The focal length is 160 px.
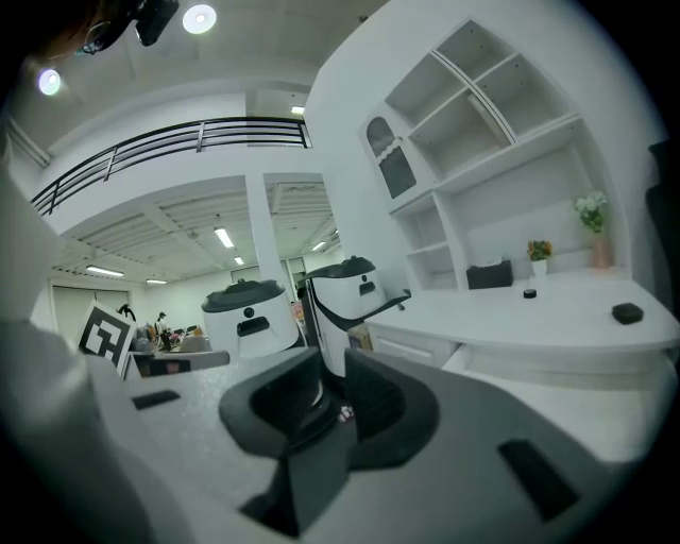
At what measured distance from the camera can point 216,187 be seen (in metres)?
1.52

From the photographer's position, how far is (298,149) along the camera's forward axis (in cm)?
187.2

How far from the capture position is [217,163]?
1.39 metres

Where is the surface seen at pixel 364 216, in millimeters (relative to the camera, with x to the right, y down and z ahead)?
(320, -535, 1447)

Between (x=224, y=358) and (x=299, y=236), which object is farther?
(x=299, y=236)

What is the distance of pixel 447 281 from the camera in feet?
2.77

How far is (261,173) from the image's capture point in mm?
1617

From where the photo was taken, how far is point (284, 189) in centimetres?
245.4

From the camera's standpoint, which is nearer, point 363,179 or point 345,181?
point 363,179

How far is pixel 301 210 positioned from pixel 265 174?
5.864 ft

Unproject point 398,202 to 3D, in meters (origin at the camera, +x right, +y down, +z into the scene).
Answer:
(0.370, -0.384, 0.794)

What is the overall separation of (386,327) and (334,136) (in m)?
1.99

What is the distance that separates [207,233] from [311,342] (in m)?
3.24

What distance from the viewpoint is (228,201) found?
223.4 centimetres

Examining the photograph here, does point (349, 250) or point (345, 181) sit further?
point (349, 250)

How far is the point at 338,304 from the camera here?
42.33 inches

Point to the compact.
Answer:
[627,312]

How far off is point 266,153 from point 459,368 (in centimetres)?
250.5
